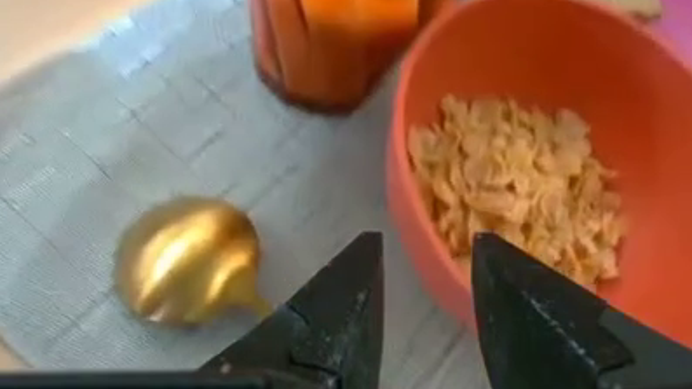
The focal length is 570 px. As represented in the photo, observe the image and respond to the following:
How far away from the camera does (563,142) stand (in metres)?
0.25

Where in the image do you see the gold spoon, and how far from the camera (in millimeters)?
(187,257), 197 millimeters

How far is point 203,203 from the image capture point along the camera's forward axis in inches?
8.39

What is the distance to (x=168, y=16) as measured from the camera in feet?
0.82

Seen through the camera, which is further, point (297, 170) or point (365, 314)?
point (297, 170)

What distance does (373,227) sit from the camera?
0.24 metres

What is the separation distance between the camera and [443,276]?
0.17 m

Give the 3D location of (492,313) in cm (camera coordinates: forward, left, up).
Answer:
(9.1, -2.4, -1.9)

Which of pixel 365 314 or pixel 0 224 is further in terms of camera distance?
pixel 0 224

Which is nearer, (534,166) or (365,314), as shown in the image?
(365,314)

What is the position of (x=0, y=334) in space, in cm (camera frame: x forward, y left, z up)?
(19.3, 11.2, -4.5)

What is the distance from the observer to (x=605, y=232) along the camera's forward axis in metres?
0.24

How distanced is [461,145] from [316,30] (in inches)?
2.97

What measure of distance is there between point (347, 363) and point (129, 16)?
22.8cm

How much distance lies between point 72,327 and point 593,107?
22.2 cm

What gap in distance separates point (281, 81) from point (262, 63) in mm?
12

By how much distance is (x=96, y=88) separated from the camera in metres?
0.23

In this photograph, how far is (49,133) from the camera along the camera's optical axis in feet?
0.72
